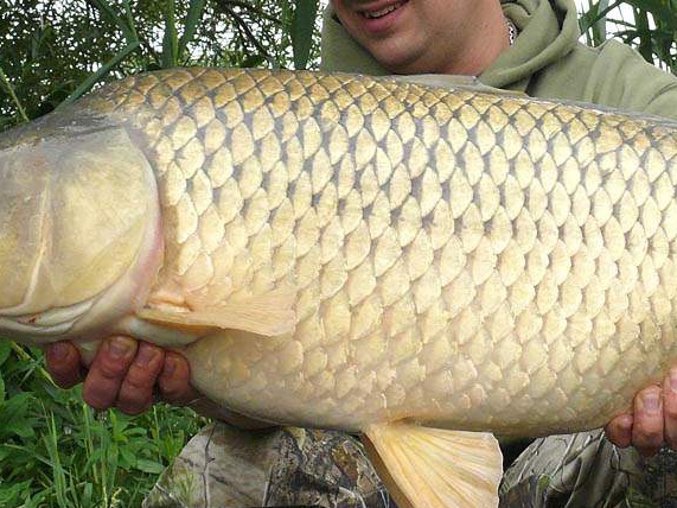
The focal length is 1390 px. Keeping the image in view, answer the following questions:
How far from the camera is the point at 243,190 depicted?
4.14ft

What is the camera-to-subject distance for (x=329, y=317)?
1.26 meters

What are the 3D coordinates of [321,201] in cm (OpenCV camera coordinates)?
(-1, -5, 126)

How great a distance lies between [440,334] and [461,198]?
12cm

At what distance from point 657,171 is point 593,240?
94 mm

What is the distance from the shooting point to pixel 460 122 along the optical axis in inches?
50.6

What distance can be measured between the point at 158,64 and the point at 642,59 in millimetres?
1181

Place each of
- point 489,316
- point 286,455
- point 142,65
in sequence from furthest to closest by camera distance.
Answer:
point 142,65, point 286,455, point 489,316

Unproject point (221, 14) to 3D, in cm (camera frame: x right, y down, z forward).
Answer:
(-34, -70, 409)

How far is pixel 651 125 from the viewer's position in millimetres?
1334

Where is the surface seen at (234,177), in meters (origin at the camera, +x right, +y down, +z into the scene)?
(-0.09, -0.07, 1.26)

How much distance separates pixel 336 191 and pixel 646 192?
0.29m

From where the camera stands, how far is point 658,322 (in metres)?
1.27

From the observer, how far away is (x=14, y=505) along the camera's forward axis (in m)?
2.23

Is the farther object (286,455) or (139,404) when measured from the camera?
(286,455)

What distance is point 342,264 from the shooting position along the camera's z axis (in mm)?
1256

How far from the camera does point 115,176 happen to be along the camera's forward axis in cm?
127

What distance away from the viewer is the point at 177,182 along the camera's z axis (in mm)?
1269

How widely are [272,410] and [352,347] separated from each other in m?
0.11

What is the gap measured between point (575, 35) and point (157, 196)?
3.29 feet

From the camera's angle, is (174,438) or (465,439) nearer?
(465,439)

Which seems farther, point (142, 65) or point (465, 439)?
point (142, 65)

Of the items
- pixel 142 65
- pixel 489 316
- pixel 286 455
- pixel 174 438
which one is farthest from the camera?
pixel 142 65
